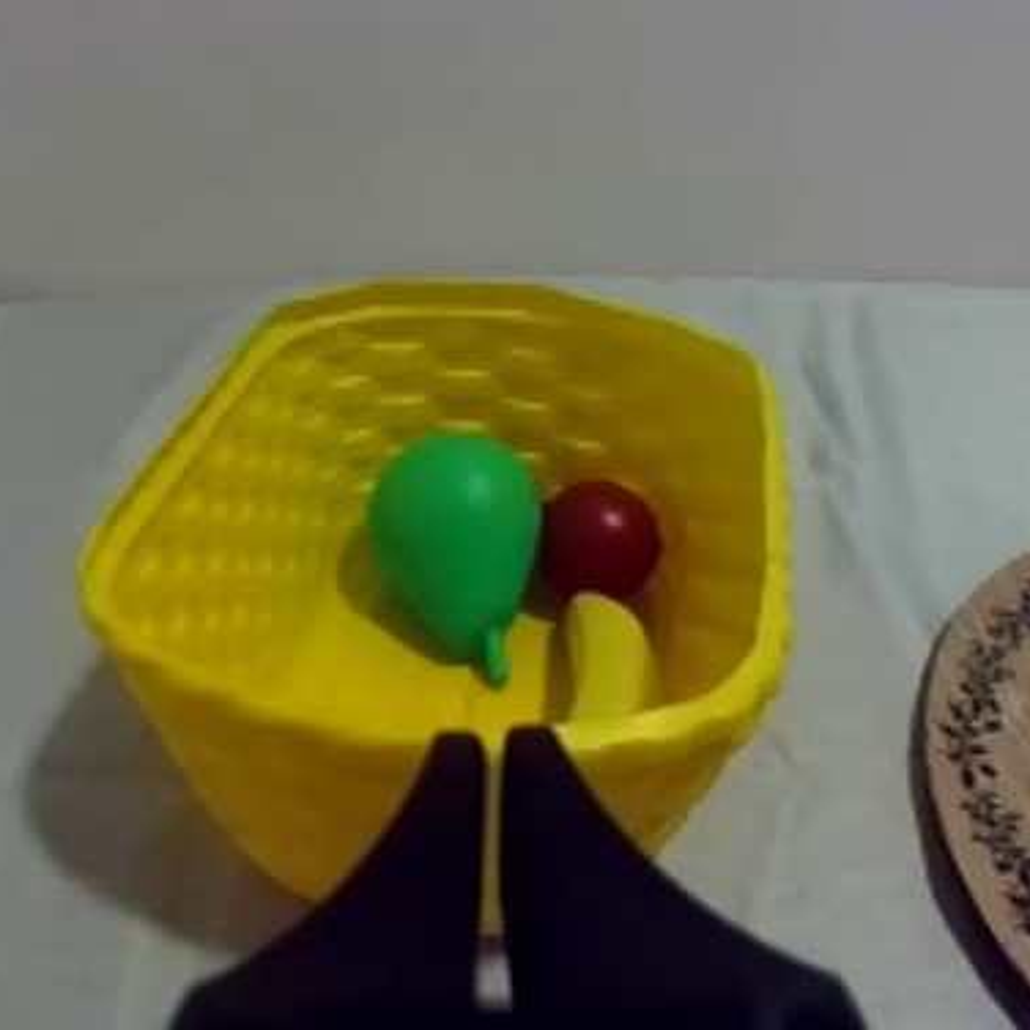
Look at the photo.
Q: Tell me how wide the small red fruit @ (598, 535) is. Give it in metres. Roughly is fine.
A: About 0.04 metres, judging by the image.
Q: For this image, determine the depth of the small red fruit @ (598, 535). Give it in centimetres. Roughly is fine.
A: It's about 38 centimetres away.
